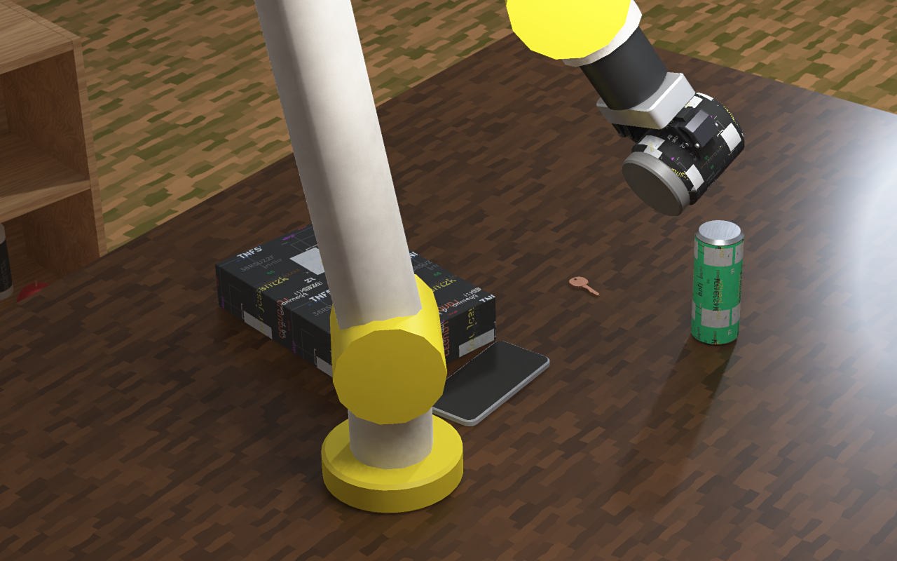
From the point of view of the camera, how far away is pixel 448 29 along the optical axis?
541.0 centimetres

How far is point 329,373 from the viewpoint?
225.9cm

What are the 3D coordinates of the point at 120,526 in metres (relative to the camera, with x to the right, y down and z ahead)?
(-0.322, 0.241, 2.035)

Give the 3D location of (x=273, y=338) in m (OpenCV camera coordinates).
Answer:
(-0.196, 0.065, 2.325)

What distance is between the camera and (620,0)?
1.796m

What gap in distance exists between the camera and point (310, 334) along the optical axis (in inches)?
89.03

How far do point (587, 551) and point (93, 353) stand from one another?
650 millimetres

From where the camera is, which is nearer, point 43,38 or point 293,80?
point 293,80

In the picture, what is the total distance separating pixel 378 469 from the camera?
2.047m

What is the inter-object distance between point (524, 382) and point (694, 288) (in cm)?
21.9

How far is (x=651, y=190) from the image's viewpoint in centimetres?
192.7

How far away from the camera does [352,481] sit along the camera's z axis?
2034 millimetres

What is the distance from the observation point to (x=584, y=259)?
2.467 metres

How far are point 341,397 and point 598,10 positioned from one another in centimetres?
45.4

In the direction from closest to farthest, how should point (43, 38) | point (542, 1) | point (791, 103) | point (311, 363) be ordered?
point (542, 1)
point (311, 363)
point (791, 103)
point (43, 38)

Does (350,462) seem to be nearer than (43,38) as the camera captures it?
Yes

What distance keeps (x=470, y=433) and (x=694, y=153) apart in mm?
431

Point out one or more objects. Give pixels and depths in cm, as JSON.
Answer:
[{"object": "can", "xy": [717, 282], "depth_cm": 224.9}, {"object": "phone", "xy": [488, 382], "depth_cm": 222.7}]
